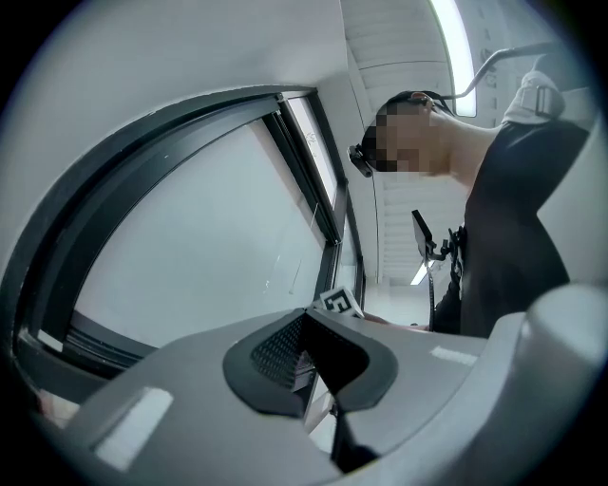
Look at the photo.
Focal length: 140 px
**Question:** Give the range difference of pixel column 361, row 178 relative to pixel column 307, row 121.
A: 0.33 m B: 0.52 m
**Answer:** B

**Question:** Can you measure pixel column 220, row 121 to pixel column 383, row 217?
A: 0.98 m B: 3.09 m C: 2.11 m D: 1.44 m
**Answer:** C

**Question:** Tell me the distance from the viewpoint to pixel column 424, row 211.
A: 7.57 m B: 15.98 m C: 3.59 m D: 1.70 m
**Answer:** D

